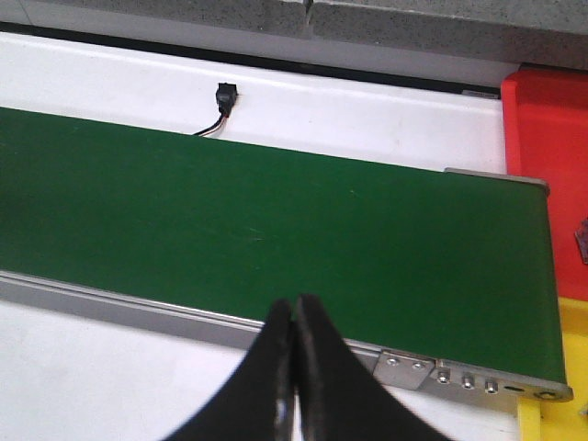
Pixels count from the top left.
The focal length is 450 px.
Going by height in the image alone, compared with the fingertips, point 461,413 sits lower.
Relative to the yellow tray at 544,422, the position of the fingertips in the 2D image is higher.
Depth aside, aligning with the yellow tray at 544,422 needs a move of 17.2 centimeters right and 17.9 centimeters down.
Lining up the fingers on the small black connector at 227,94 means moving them 7.6 centimeters left and 1.5 centimeters up.
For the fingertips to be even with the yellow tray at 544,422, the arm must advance 14.9 centimeters.
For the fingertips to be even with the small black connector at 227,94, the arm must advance 40.9 centimeters.
